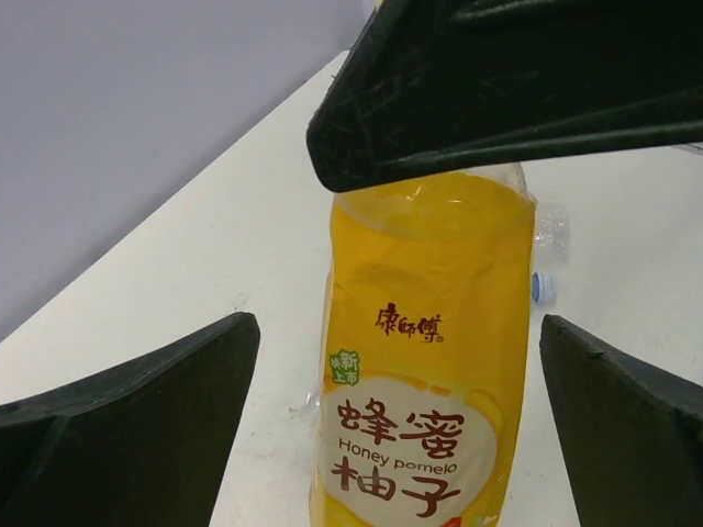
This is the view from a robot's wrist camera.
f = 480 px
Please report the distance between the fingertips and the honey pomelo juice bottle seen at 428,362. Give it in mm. about 46 mm
